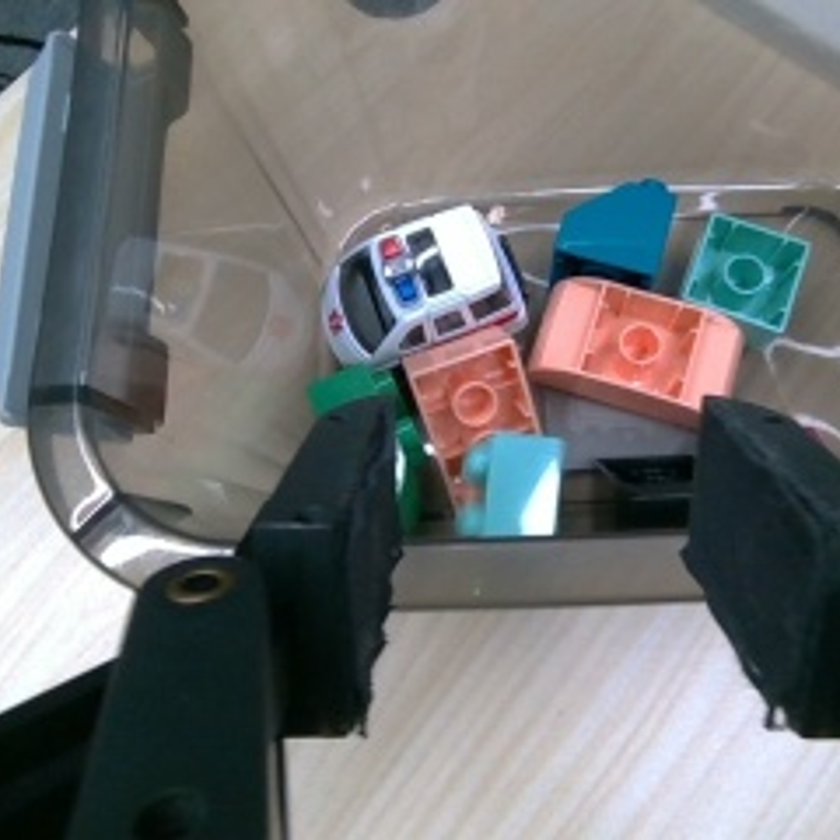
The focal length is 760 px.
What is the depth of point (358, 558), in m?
0.08
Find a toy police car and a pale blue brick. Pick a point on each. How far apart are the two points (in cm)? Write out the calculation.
Toy police car: pixel (428, 281), depth ≈ 22.2 cm
Pale blue brick: pixel (512, 484), depth ≈ 20.9 cm
Offset in the image plane ≈ 6.3 cm
Depth offset = 22.2 - 20.9 = 1.3 cm
Distance = √(offset in the image plane² + depth offset²) = √(6.3² + 1.3²) = 6.4 cm
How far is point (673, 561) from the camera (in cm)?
10.6
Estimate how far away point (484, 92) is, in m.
0.29
